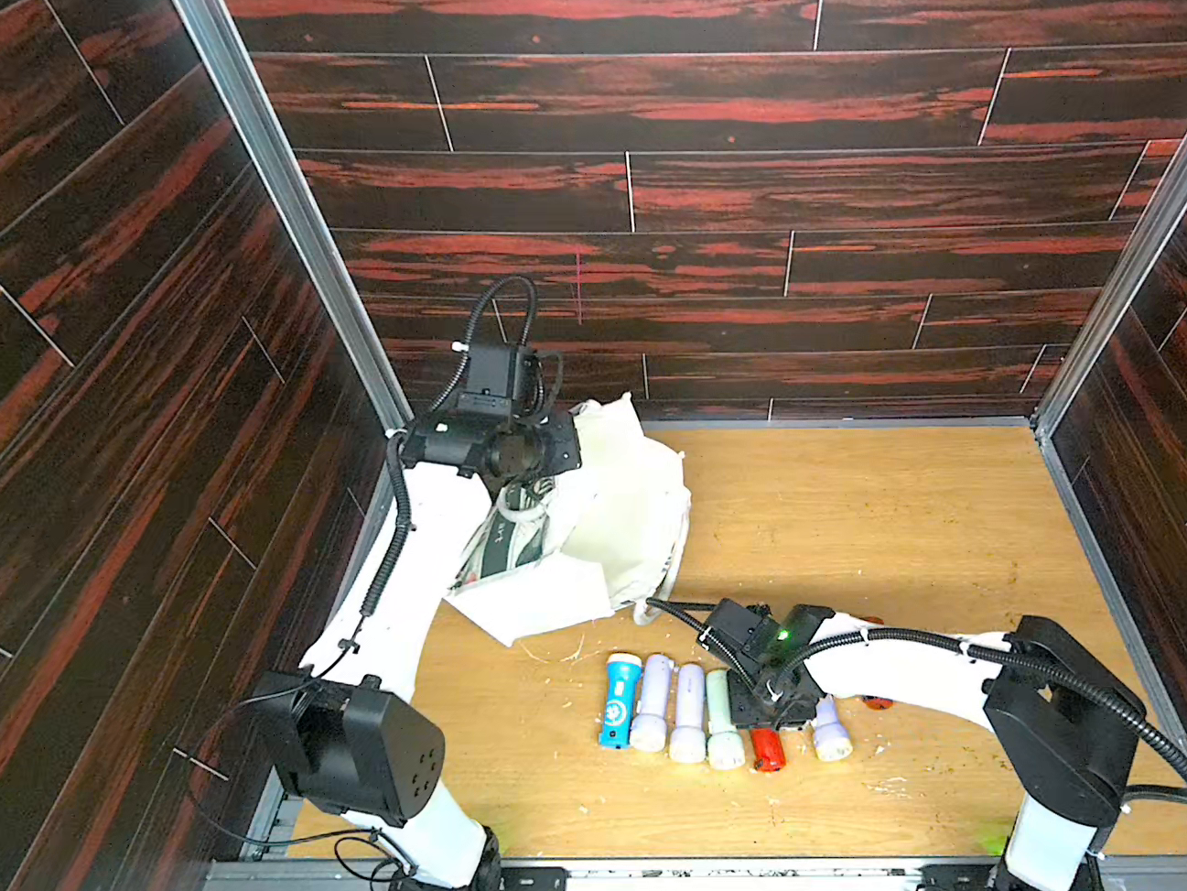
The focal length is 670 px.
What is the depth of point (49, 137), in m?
0.58
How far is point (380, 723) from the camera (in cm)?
41.7
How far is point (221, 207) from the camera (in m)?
0.79
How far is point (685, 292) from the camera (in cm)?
101.6
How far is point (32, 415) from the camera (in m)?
0.56
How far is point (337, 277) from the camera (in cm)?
99.0
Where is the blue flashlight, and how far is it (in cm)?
(622, 679), 88.4 cm
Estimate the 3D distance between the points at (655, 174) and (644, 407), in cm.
43.5
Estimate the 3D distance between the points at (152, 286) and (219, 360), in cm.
10.9
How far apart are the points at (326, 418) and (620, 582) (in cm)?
54.7
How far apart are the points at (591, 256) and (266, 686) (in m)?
0.73
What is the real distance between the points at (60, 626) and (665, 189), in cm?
79.6
